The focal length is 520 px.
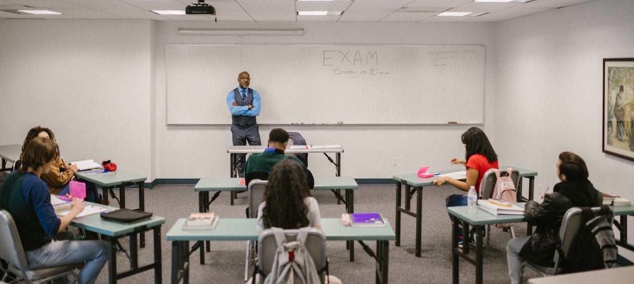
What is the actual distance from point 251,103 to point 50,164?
418cm

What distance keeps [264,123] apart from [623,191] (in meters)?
4.66

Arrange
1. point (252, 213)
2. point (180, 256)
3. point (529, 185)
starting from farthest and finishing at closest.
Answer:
point (529, 185)
point (252, 213)
point (180, 256)

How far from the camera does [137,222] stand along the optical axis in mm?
3329

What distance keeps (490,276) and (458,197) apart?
0.76m

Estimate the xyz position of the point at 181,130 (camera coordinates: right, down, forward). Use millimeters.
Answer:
(-2020, -174, 7708)

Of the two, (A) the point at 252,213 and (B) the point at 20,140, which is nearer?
(A) the point at 252,213

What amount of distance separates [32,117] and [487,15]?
6477 mm

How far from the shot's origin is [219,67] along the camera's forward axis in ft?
24.8

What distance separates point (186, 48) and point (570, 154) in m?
5.63

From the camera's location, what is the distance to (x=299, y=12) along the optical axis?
6539 millimetres

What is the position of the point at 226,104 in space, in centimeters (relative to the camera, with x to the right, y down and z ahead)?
(-133, -55, 763)

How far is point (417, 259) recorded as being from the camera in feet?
15.0

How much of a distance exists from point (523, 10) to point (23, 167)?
17.7ft

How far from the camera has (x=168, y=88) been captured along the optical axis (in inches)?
299

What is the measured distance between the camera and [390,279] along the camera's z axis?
13.5 feet

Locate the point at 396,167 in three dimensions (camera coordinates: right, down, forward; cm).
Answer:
(121, 38, 789)

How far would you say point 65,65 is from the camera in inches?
291

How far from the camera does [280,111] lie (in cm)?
767

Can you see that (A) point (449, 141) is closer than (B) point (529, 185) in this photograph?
No

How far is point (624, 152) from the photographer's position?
4.75m

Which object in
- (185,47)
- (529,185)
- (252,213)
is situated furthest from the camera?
(185,47)
